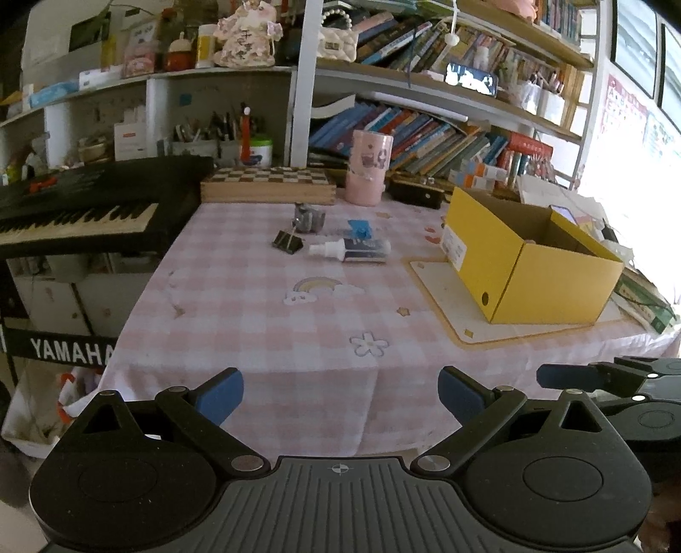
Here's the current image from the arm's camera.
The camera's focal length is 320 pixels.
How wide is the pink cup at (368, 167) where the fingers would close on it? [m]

0.083m

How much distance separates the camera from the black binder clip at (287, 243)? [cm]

46.5cm

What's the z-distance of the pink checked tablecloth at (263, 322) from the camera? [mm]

330mm

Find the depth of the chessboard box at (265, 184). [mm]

608mm

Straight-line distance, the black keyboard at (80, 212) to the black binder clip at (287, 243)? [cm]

49.0cm

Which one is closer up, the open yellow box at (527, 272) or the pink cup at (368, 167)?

The open yellow box

